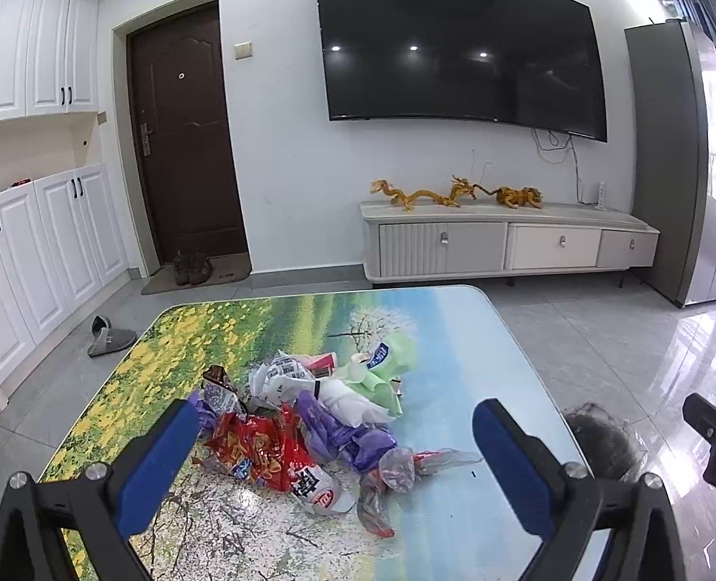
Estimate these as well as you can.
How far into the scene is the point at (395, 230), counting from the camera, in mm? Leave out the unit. 1299
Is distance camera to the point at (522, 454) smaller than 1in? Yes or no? No
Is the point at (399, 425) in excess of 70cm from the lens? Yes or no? No
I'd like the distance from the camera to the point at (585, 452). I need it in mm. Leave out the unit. 463
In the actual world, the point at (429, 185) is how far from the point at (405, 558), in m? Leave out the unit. 1.539
